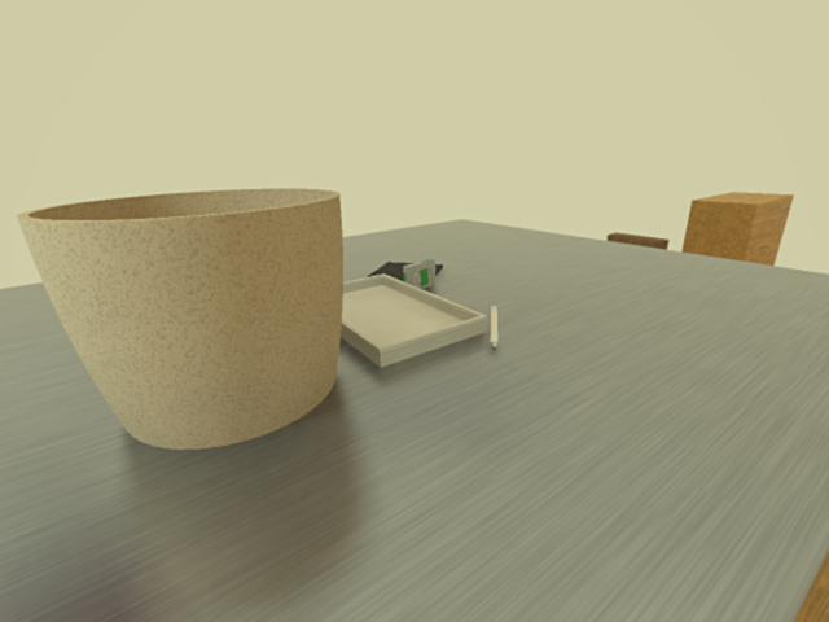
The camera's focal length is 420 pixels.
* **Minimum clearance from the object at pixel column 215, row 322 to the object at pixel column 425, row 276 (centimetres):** 17.5 centimeters
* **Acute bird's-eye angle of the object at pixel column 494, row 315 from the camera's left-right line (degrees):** 80°
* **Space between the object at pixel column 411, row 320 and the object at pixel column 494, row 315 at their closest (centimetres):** 0.4 centimeters
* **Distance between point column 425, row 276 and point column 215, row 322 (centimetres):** 36.1 centimeters
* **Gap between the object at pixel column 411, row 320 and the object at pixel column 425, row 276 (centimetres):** 0.6 centimeters
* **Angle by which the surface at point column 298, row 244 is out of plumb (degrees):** 2°
